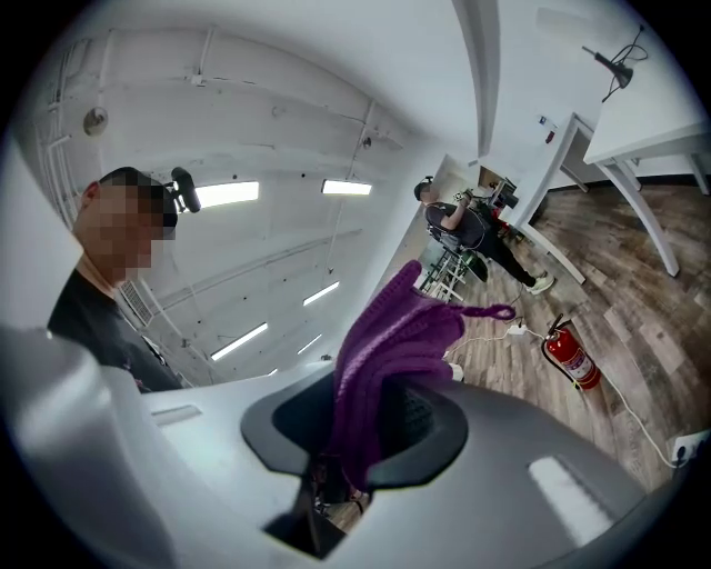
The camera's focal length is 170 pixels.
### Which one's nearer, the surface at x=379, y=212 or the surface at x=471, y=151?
surface at x=471, y=151

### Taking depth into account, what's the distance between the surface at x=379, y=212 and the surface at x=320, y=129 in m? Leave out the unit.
2.7

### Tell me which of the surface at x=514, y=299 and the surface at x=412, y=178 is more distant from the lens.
surface at x=412, y=178

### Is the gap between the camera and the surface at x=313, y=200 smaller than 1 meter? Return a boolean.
False

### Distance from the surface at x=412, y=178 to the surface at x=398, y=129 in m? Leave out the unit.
1.1

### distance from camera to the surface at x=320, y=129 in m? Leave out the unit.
1.8

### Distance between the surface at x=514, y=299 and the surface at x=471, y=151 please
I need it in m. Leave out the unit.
2.7

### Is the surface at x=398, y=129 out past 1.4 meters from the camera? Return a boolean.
True

